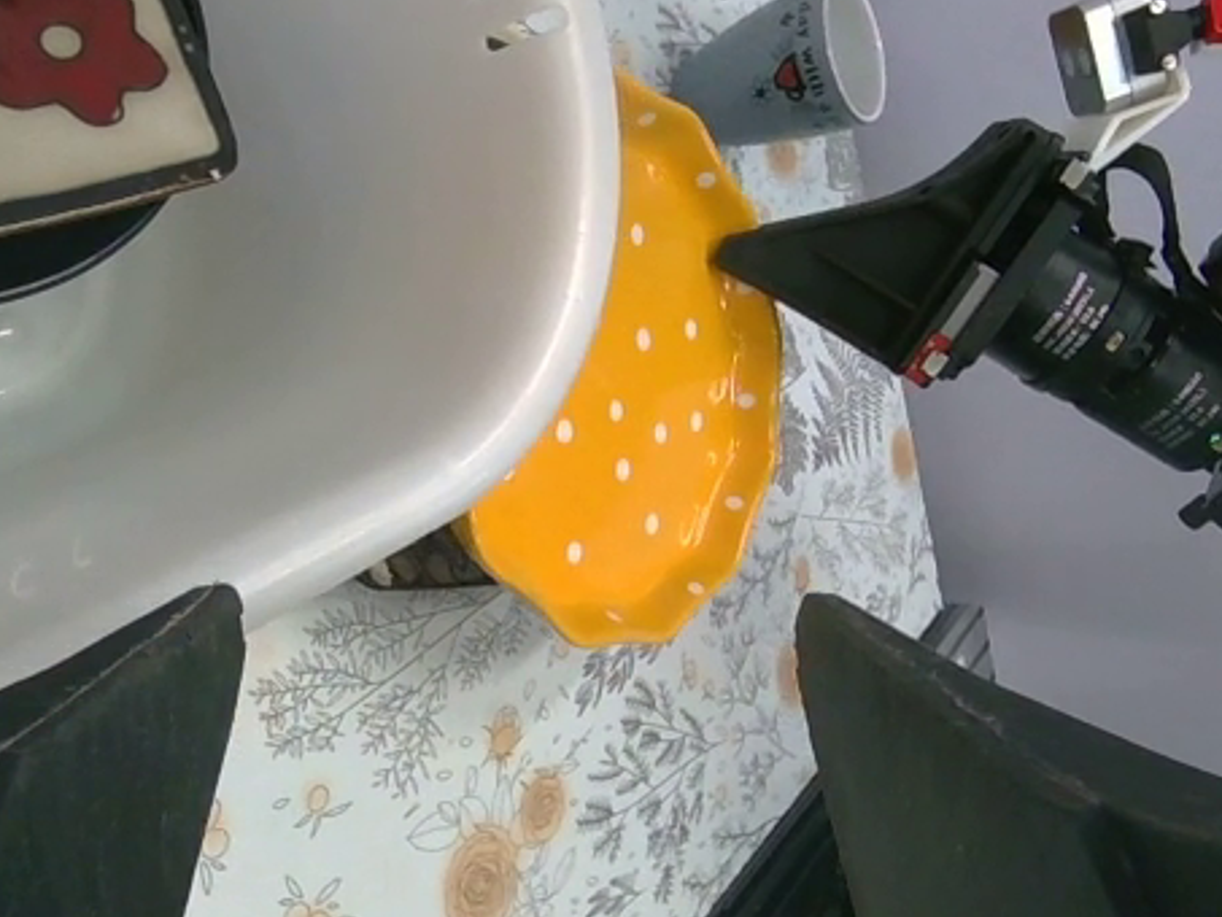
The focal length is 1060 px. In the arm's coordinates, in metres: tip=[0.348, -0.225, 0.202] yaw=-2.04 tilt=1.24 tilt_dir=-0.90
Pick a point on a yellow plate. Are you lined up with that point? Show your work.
Yellow plate: at (616, 527)
Going straight down, the gripper lands at: (325, 618)
Offset right in the picture ≈ 0.200 m
Offset up in the picture ≈ 0.041 m
Picture right, in the arm's axes = (cos(yaw), sin(yaw)) = (cos(-2.04), sin(-2.04)) = (-0.452, -0.892)
Picture up, in the arm's axes = (-sin(yaw), cos(yaw)) = (0.892, -0.452)
Move = offset right · picture right + offset up · picture up = 0.200 · (-0.452, -0.892) + 0.041 · (0.892, -0.452) = (-0.054, -0.197) m
New position = tip + move = (0.348, -0.225) + (-0.054, -0.197) = (0.294, -0.422) m
Length of the move = √((-0.054)² + (-0.197)²) = 0.204 m
Lined up (within 0.02 m)? 0.204 ≥ 0.02, so no
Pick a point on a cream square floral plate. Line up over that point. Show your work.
Cream square floral plate: at (17, 84)
Going straight down, the gripper lands at: (325, 618)
Offset right in the picture ≈ -0.028 m
Offset up in the picture ≈ 0.110 m
Picture right, in the arm's axes = (cos(yaw), sin(yaw)) = (cos(-2.04), sin(-2.04)) = (-0.452, -0.892)
Picture up, in the arm's axes = (-sin(yaw), cos(yaw)) = (0.892, -0.452)
Move = offset right · picture right + offset up · picture up = -0.028 · (-0.452, -0.892) + 0.110 · (0.892, -0.452) = (0.111, -0.025) m
New position = tip + move = (0.348, -0.225) + (0.111, -0.025) = (0.459, -0.250) m
Length of the move = √(0.111² + (-0.025)²) = 0.114 m
Lined up before moving (within 0.02 m)? 0.114 ≥ 0.02, so no
